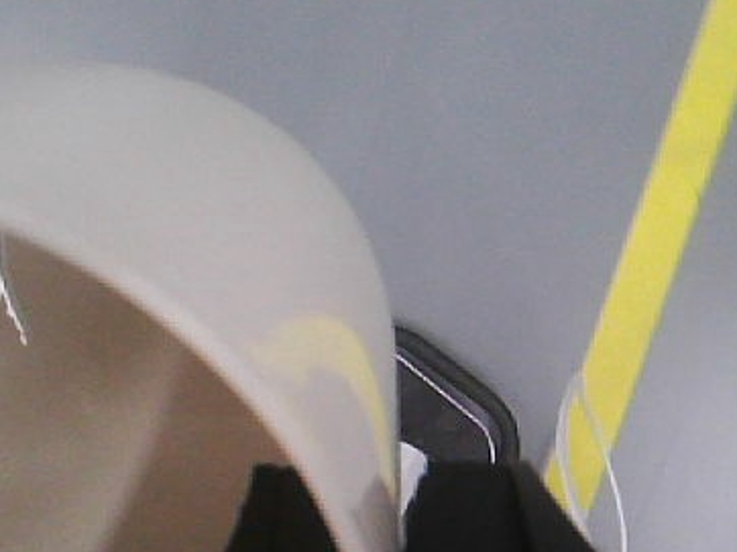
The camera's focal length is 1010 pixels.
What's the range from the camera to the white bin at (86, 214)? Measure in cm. 9.3 cm
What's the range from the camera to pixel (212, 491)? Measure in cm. 19.2 cm
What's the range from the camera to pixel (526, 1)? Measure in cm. 104.9 cm
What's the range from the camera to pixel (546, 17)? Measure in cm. 105.0 cm
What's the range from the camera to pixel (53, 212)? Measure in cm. 8.9 cm
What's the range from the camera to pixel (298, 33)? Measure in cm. 107.1 cm
